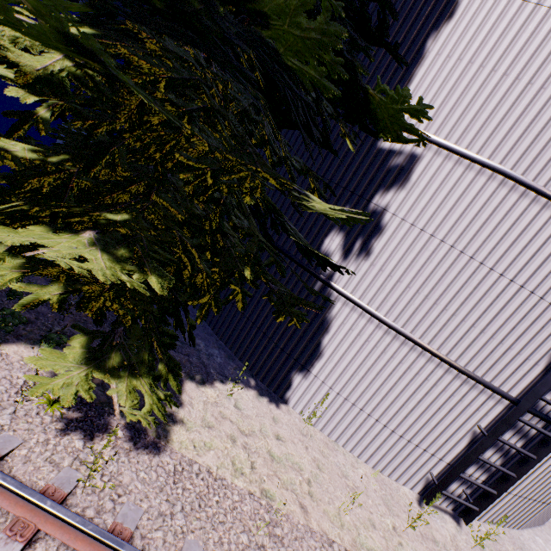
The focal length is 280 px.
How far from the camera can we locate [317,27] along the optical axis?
2.61 metres

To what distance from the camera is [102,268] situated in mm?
2883

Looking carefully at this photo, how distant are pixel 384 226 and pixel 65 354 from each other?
17.3ft

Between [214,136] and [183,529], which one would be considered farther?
[214,136]

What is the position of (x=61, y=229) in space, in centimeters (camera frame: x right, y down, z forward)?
(-253, -55, 326)

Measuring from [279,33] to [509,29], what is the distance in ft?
13.1

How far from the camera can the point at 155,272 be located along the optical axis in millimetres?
3551

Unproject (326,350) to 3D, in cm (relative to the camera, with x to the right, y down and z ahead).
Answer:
(106, 156, 572)

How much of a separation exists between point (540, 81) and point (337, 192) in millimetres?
3350

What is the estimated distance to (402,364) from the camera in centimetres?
529

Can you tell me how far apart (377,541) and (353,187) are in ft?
19.8

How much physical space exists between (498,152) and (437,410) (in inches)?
184

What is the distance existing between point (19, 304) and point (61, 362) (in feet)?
3.18

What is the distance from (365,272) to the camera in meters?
5.33

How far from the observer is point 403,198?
16.4 ft

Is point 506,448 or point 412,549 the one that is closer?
point 412,549

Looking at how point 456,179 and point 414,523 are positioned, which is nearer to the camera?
point 456,179

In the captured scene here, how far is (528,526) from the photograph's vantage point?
22.0 ft

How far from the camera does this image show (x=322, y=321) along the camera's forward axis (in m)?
5.71

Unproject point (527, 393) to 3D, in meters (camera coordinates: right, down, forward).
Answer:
(4.60, 2.16, 5.03)

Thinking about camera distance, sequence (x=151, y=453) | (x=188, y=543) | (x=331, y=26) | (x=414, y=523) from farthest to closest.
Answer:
(x=414, y=523) > (x=151, y=453) > (x=188, y=543) > (x=331, y=26)

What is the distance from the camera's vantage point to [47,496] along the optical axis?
2691 millimetres

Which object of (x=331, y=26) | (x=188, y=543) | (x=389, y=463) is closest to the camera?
(x=331, y=26)
